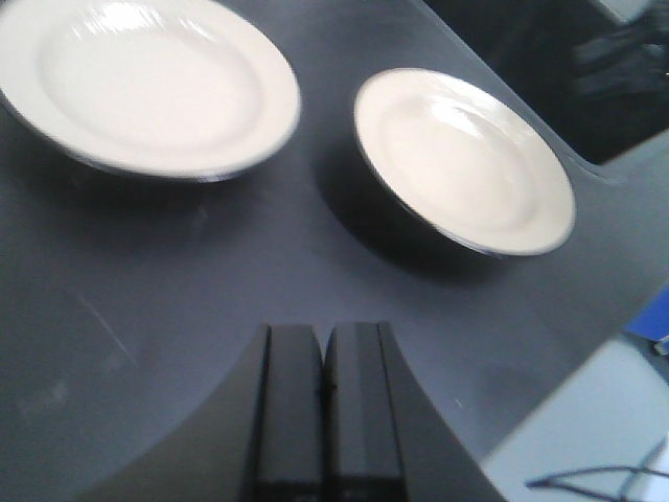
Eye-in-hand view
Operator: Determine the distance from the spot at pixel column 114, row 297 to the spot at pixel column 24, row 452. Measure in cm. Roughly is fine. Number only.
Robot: 10
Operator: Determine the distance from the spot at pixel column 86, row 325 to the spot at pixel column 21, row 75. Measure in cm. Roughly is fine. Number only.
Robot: 16
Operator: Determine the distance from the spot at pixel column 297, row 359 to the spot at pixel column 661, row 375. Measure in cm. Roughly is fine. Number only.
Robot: 179
